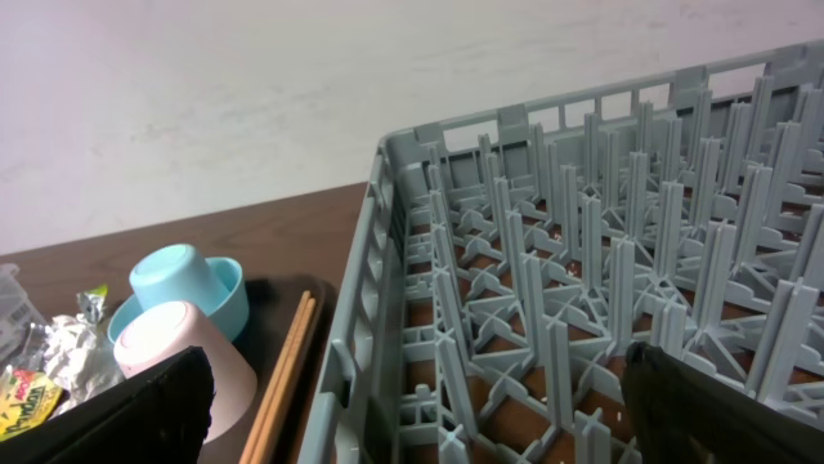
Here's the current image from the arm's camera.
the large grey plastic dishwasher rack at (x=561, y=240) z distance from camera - 38.3 centimeters
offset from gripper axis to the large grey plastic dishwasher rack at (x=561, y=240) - 13.9 centimeters right; 9.6 centimeters down
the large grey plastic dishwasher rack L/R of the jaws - right
